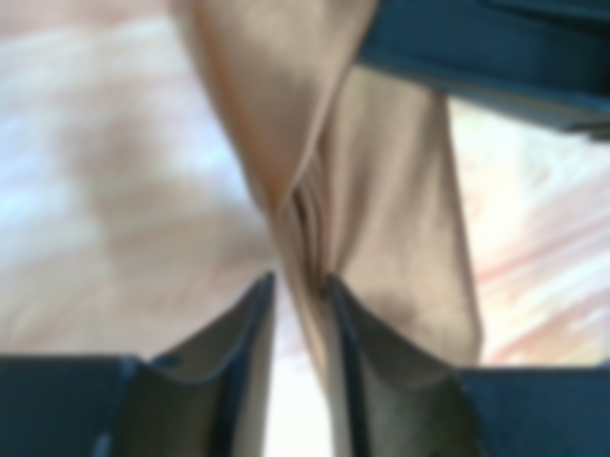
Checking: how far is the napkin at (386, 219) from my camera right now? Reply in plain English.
Estimated at 17.8 centimetres.
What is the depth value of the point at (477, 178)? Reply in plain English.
That's 19.5 centimetres.
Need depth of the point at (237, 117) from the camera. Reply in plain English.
About 13.7 centimetres from the camera.
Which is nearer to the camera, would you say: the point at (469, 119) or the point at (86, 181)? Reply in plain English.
The point at (86, 181) is closest.
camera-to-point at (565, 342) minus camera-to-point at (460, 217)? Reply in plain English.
Estimated 8.6 centimetres.
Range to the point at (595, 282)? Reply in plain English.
Close to 27.2 centimetres.
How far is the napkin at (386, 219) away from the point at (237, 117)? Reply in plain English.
About 7.8 centimetres, straight-line.
